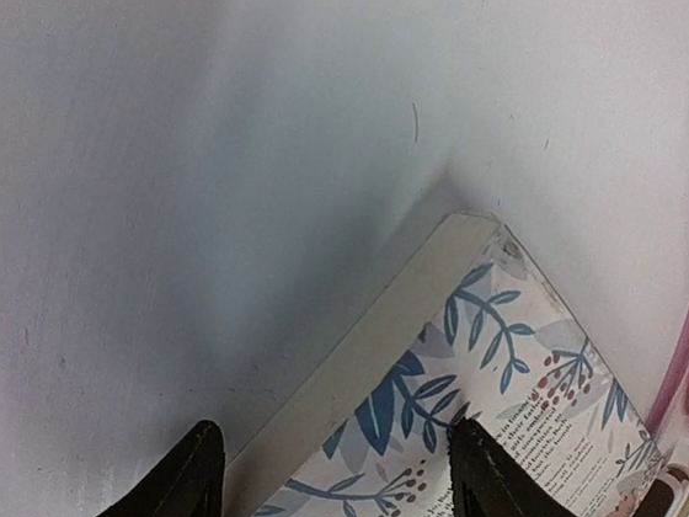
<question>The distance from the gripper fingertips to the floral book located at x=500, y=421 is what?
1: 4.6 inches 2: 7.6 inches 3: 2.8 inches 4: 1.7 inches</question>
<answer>4: 1.7 inches</answer>
